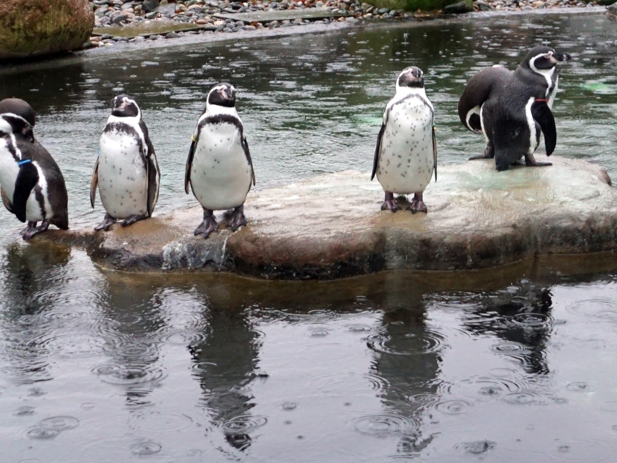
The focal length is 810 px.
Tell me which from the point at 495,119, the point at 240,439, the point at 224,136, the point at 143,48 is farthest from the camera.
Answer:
the point at 143,48

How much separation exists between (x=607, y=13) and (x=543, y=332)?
16.0m

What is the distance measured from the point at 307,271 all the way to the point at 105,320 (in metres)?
1.21

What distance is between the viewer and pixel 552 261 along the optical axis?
5.07 metres

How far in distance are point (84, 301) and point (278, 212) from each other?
1330 mm

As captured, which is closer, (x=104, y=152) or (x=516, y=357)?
(x=516, y=357)

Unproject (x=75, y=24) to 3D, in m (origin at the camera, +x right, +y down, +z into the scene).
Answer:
(-3.54, -3.14, 12.25)

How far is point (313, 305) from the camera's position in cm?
451

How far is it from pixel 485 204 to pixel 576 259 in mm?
659

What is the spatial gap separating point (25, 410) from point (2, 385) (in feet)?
0.94

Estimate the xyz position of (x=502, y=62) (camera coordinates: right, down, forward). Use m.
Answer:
(2.83, -2.46, 11.83)

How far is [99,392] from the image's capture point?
3.58m

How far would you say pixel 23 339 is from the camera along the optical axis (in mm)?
4094

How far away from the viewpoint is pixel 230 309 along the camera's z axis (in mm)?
4467

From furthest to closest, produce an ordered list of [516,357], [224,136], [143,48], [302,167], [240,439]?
[143,48], [302,167], [224,136], [516,357], [240,439]

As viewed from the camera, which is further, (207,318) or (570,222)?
(570,222)

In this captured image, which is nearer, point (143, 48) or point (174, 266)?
point (174, 266)

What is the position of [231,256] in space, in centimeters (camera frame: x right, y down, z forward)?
(-47, 15, 493)

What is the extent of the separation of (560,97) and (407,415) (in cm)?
705

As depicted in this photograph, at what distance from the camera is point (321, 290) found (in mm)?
4701

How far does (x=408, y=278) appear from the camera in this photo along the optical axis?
15.9ft

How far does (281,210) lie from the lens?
5174 mm

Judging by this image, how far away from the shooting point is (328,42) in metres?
14.3
